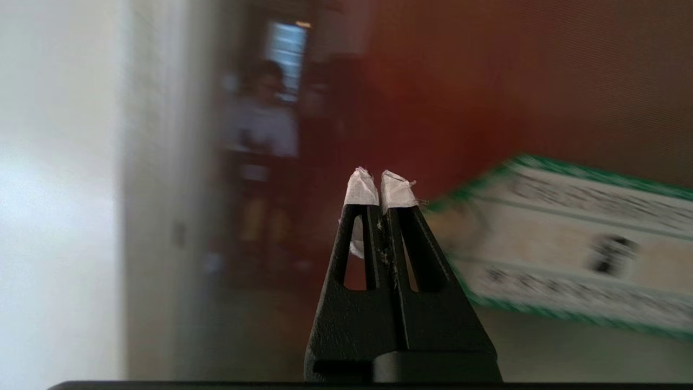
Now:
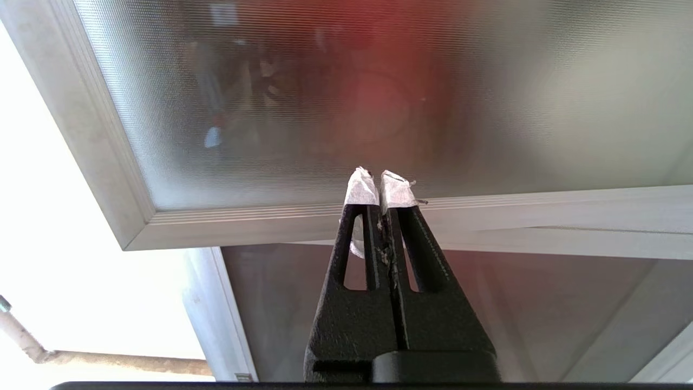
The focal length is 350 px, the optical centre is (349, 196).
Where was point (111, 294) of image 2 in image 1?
out of view
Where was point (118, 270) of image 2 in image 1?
out of view
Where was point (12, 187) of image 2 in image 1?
[28, 339]
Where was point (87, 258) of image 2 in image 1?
out of view
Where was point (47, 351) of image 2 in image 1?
out of view
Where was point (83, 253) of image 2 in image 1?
out of view
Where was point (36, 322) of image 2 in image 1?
out of view
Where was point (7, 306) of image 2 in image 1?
out of view
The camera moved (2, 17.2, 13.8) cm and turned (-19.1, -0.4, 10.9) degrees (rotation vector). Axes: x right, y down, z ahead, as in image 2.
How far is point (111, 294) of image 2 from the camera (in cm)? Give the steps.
Same point in image 1: out of view, so can't triangulate
Estimated depth ≈ 78.8 cm
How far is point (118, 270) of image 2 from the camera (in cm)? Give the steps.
Same point in image 1: out of view, so can't triangulate
Estimated depth ≈ 73.5 cm
